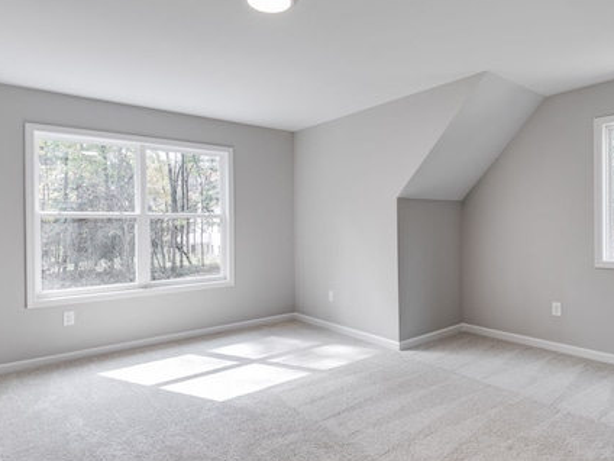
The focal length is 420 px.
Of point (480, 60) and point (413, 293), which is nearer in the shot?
point (480, 60)

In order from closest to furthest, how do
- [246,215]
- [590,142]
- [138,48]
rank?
[138,48], [590,142], [246,215]

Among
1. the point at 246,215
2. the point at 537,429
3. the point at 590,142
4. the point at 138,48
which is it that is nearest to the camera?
the point at 537,429

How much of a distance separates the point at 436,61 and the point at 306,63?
0.95 meters

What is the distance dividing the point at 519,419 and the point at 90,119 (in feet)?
13.9

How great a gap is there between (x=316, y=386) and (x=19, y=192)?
9.64 feet

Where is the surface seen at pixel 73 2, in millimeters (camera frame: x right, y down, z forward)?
(-1215, -1197, 2285)

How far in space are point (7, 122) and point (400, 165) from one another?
3362mm

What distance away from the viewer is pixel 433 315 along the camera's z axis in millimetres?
4306

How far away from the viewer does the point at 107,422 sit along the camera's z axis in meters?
2.76

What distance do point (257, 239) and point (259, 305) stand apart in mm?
774

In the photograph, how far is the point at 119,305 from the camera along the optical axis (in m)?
4.22

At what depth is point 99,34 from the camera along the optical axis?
2663 millimetres

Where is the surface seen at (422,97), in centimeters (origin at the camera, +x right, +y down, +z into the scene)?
(104, -119, 367)

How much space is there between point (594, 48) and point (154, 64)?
3.11 meters

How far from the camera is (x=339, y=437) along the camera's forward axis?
2453 millimetres

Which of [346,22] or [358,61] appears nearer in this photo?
[346,22]

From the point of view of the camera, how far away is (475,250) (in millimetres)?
4440

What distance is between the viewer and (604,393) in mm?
2832

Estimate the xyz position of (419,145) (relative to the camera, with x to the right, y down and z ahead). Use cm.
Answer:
(102, -76, 371)

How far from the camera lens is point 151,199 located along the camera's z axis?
4472 millimetres

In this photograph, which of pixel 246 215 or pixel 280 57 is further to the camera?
pixel 246 215

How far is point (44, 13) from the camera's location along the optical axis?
7.95 ft
